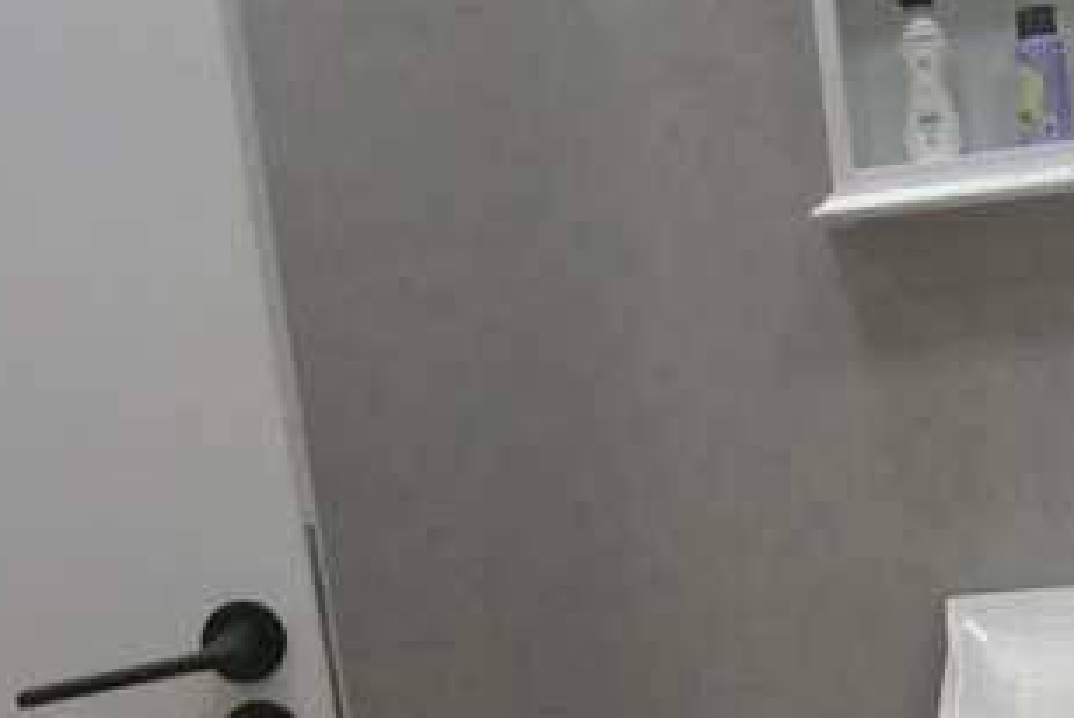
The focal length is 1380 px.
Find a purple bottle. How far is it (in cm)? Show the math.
Position in the image: (1040, 61)
Edge pixels: (1044, 5), (1044, 141)
Size in the image = 141 - 5 = 136 px
Actual size ≈ 11.8 cm
Distance from the camera = focal length * actual size / size in the image = 1380 * 11.8 / 136 = 119.7 cm
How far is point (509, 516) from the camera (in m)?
1.410
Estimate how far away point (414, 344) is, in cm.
140.0
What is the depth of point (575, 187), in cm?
134.7
